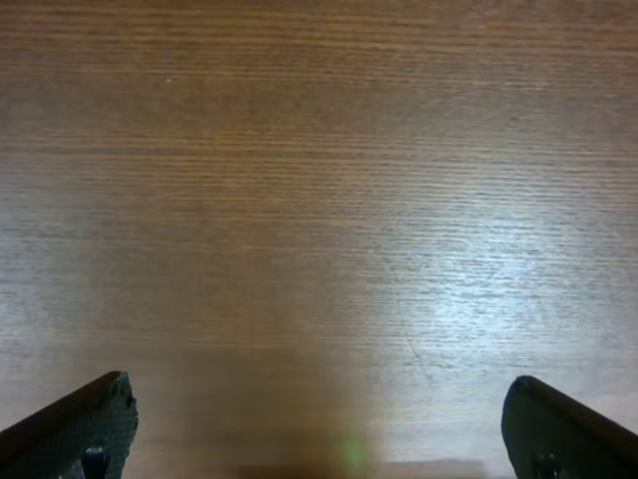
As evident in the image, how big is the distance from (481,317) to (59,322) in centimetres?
22.6

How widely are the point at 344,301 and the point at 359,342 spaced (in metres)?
0.03

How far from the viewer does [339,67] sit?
0.17 m

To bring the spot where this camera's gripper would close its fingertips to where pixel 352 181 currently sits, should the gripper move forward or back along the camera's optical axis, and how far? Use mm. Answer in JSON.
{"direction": "forward", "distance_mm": 101}

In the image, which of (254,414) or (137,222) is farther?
(254,414)

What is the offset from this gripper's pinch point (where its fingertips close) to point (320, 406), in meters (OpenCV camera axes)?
(0.001, 0.066, 0.165)

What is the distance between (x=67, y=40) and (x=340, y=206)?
0.13 m

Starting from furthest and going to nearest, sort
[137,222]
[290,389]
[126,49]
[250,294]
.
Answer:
[290,389], [250,294], [137,222], [126,49]

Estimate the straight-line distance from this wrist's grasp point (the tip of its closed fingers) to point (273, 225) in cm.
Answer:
11.9

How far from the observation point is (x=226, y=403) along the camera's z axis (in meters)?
0.26

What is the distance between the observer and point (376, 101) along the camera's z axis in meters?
0.18

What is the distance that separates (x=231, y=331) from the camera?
23.2 centimetres

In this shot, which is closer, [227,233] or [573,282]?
[227,233]

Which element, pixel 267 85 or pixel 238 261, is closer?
pixel 267 85

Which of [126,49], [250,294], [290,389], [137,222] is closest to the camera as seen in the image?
[126,49]

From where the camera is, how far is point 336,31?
168mm

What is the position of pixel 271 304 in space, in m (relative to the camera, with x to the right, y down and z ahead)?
(-0.025, 0.034, 0.225)

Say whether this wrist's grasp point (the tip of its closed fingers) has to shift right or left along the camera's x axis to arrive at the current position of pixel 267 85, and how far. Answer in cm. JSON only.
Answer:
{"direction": "left", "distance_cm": 2.1}

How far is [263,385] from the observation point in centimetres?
25.1

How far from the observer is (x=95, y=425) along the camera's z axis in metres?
0.08

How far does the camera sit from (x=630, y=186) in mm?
202

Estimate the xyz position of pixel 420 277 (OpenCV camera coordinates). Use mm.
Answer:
(52, 19, 221)

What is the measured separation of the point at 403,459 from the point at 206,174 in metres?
0.23

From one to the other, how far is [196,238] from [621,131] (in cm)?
20.0

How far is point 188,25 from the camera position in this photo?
165 mm

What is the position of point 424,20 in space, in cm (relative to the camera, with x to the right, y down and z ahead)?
(4.1, -8.5, 16.7)

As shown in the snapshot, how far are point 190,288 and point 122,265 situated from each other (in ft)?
0.11
